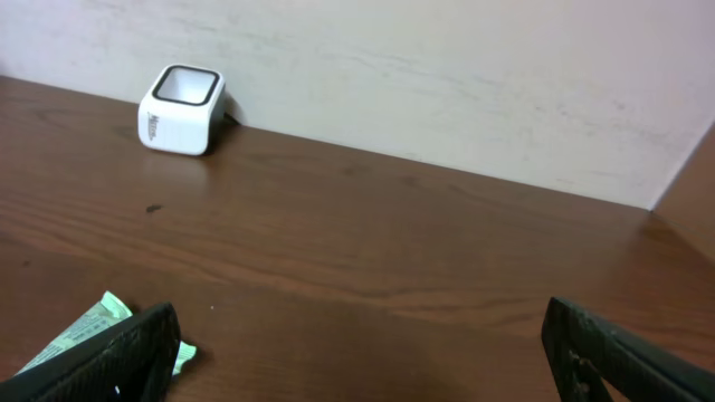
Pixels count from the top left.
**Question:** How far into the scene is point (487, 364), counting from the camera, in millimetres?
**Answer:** approximately 294 mm

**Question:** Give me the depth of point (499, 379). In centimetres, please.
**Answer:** approximately 28 cm

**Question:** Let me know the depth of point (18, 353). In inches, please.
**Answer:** approximately 9 in

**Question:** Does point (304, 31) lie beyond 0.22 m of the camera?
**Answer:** yep

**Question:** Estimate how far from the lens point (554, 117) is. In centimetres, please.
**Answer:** approximately 58 cm

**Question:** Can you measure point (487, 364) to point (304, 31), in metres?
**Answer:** approximately 0.49 m

